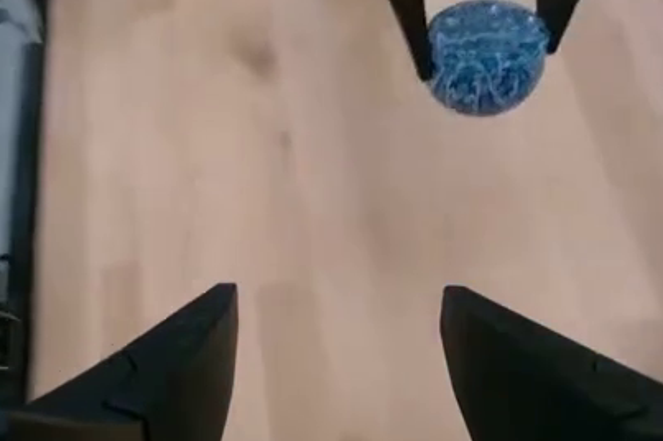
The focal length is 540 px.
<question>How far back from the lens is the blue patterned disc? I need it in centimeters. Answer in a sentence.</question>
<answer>The z-distance from the camera to the blue patterned disc is 27.6 cm.</answer>
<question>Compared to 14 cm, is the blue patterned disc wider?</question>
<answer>No.</answer>
